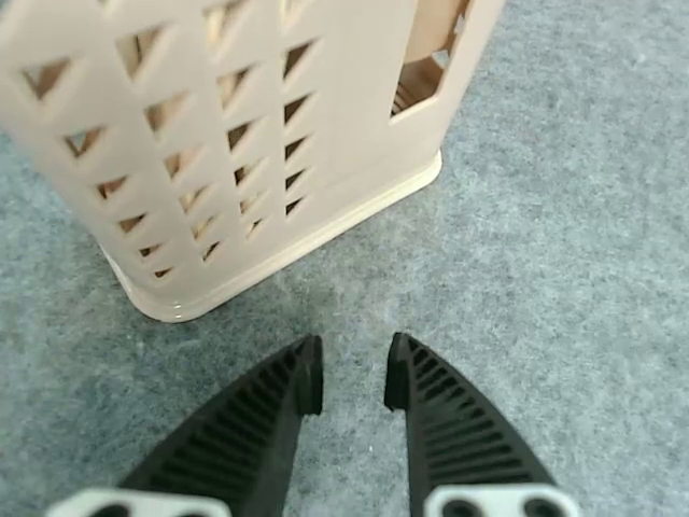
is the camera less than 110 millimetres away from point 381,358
No

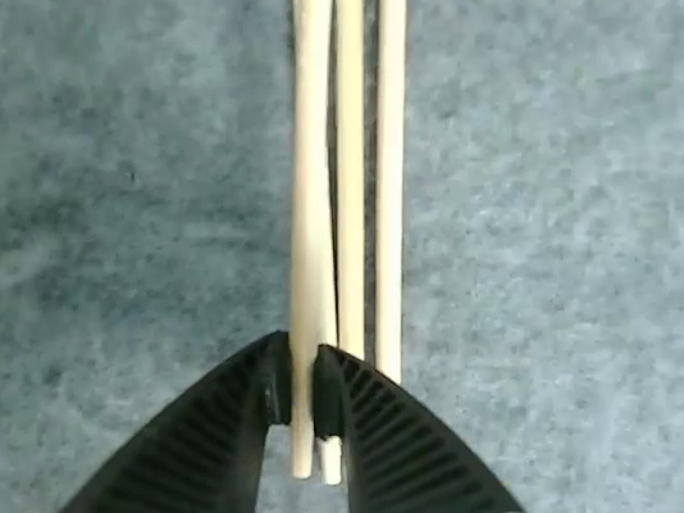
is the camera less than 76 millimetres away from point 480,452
No

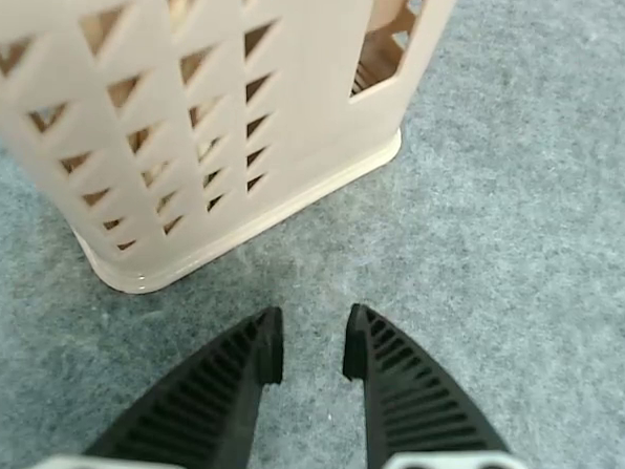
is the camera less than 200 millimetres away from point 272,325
Yes

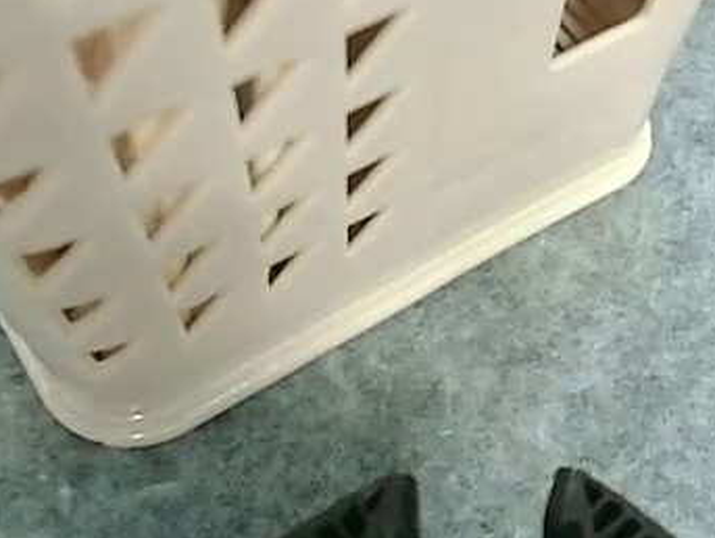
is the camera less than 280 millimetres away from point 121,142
Yes

